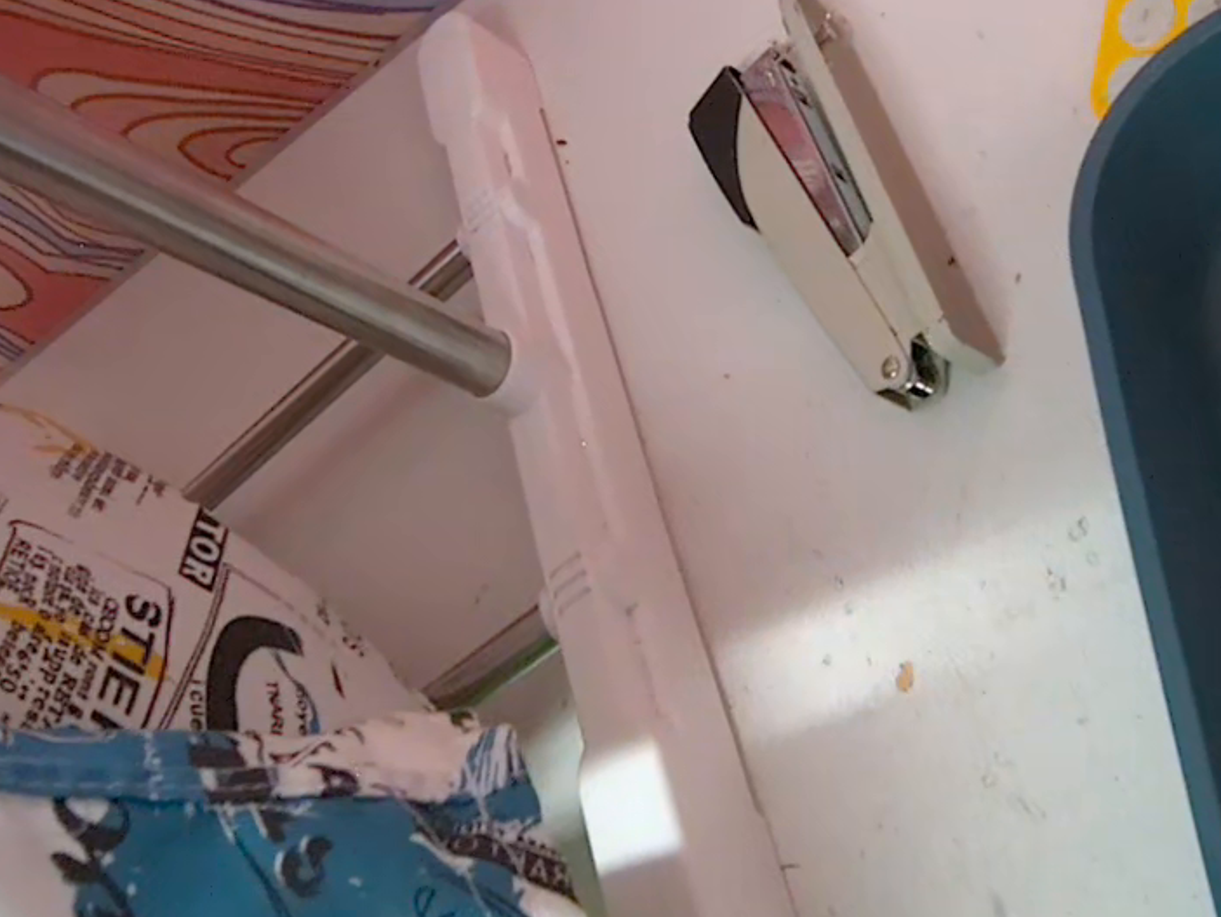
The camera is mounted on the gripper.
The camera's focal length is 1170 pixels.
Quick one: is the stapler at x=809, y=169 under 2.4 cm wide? no
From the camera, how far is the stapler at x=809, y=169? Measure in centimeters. The camera is 39.5 cm from the stapler at x=809, y=169.
